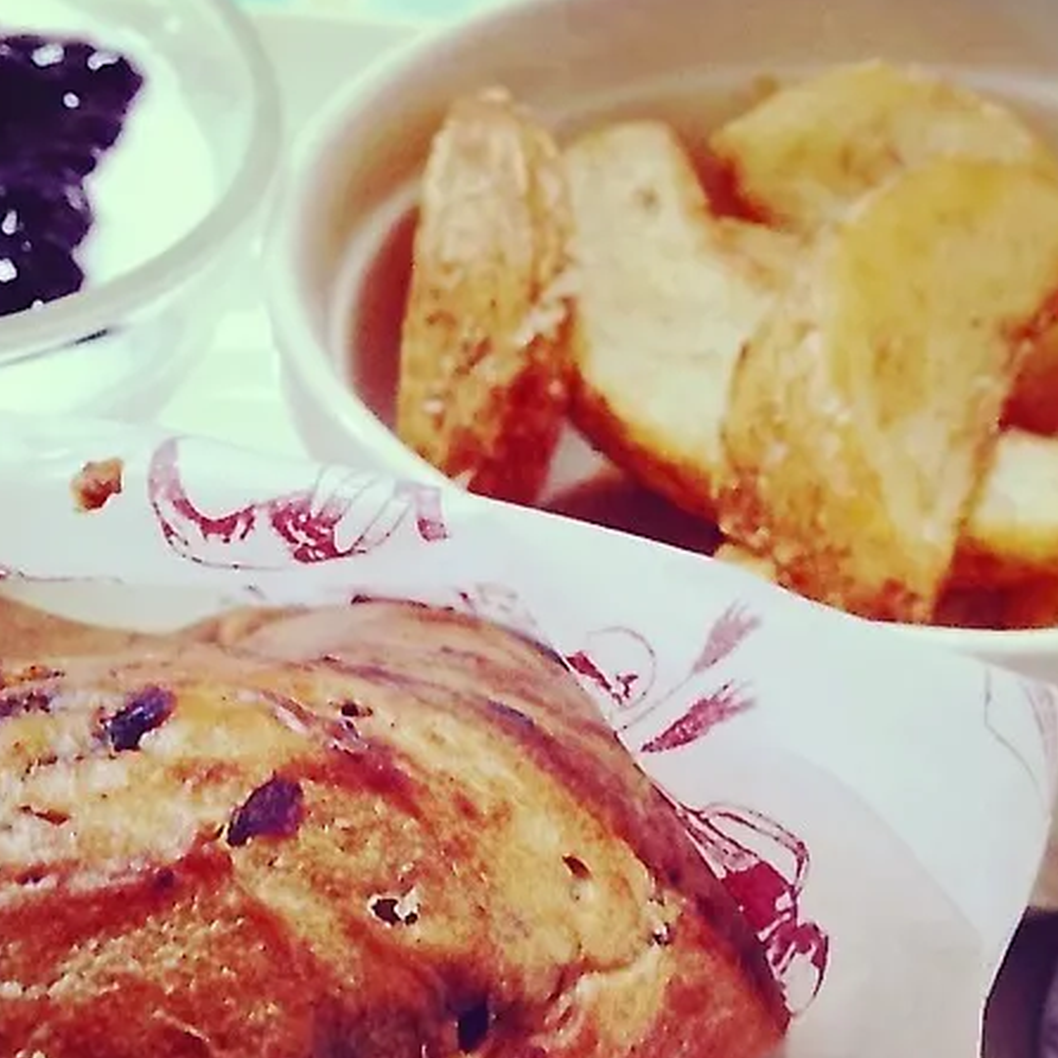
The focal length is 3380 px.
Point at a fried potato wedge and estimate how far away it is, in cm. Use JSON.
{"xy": [897, 378], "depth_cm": 32.2}
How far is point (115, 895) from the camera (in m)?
0.27
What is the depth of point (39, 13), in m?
0.33
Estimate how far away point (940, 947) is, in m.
0.31
